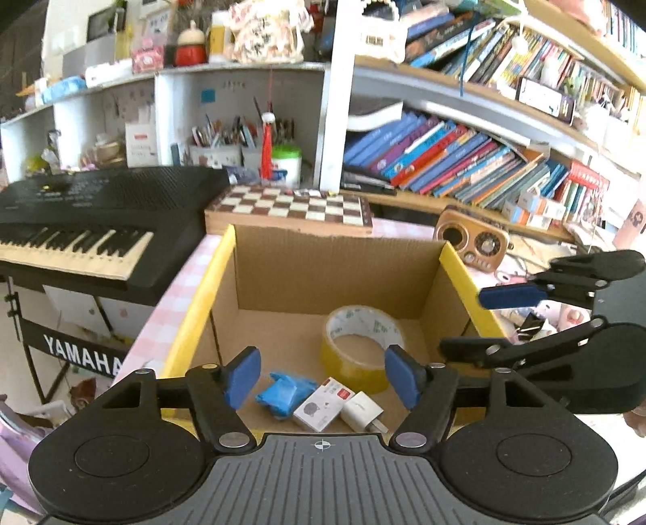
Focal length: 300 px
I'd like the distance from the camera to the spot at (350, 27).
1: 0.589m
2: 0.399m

2

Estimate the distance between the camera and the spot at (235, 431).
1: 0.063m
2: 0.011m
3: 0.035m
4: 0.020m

1

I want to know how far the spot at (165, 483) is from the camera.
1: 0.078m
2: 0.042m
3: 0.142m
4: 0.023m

2

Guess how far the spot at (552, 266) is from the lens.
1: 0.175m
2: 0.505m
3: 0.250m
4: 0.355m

1

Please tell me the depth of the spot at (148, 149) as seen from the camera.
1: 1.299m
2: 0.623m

2

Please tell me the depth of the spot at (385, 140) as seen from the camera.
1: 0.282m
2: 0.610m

2

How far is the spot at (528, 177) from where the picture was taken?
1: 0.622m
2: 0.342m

1

